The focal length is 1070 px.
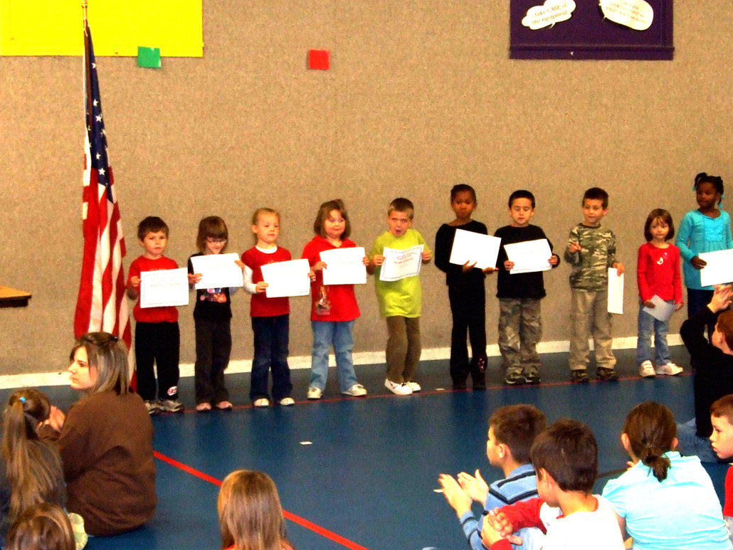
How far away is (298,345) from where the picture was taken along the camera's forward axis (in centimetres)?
908

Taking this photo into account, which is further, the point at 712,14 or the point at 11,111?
the point at 712,14

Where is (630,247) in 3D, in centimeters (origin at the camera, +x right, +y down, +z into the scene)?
(245, -26, 997)

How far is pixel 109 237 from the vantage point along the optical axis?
23.6 ft

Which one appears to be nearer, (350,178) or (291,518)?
(291,518)

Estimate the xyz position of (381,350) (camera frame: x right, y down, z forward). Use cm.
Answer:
(13, 66, 936)

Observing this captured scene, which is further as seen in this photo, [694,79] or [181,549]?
[694,79]

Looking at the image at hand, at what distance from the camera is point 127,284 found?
295 inches

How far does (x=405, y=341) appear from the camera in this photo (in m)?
7.92

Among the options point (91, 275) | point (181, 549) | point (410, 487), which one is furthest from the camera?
point (91, 275)

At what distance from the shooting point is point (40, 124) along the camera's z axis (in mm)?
8249

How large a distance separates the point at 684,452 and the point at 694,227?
11.6ft

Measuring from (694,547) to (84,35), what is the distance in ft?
18.3

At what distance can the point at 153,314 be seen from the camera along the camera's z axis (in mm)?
7389

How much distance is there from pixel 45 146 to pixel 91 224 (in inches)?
56.3

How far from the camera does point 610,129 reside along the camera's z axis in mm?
9859

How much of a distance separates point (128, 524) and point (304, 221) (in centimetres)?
459

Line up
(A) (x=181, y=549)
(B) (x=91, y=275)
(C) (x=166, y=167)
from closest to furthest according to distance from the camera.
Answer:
(A) (x=181, y=549) < (B) (x=91, y=275) < (C) (x=166, y=167)

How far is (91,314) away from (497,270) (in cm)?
305

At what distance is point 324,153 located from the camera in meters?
9.03

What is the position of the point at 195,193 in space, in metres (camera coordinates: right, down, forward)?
(-1.39, -0.66, 8.69)

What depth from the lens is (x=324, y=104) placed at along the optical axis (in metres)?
9.02

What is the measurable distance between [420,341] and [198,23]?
3.09 metres
